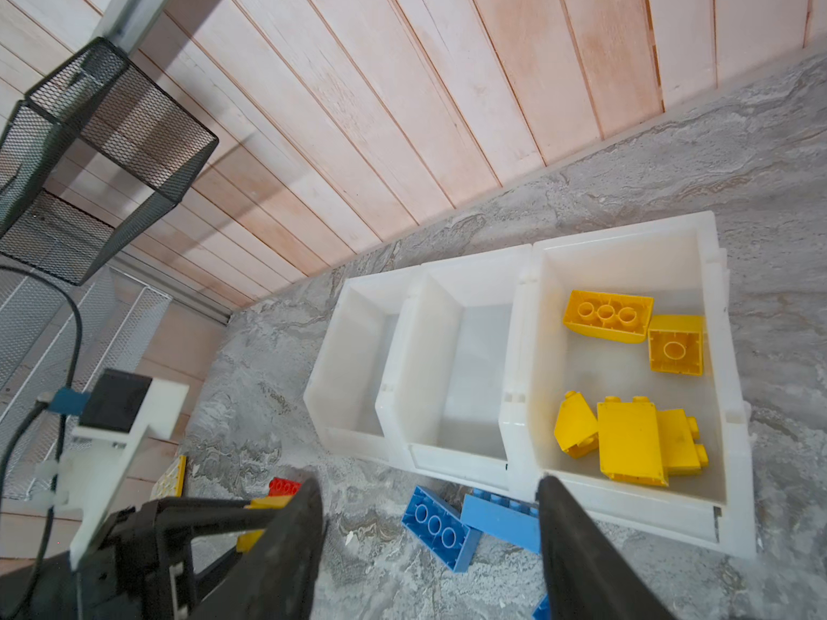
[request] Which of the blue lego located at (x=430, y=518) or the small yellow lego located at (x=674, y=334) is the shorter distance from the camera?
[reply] small yellow lego
